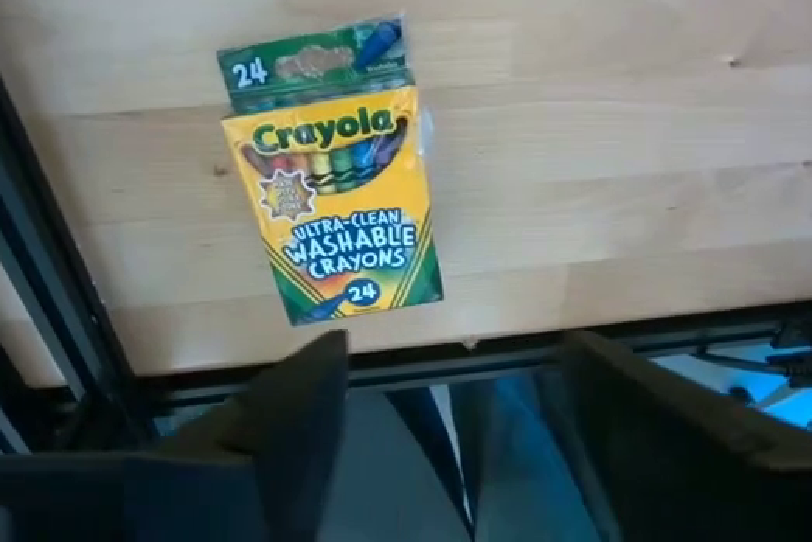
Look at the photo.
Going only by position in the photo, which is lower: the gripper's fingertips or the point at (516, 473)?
the point at (516, 473)
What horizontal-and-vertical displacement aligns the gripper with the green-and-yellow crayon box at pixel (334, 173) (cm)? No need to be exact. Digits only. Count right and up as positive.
-4, 2
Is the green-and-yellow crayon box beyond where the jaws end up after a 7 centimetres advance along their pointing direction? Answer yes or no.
yes
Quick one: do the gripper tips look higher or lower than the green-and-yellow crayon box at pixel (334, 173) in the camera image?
lower
